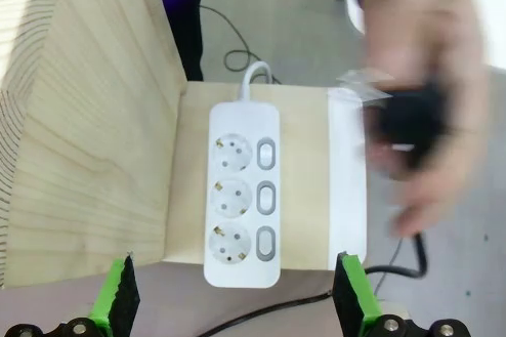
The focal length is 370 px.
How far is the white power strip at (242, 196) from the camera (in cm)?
36.6
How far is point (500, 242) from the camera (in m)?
1.222
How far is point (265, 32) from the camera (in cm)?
144.7
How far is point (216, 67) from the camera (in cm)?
141.0
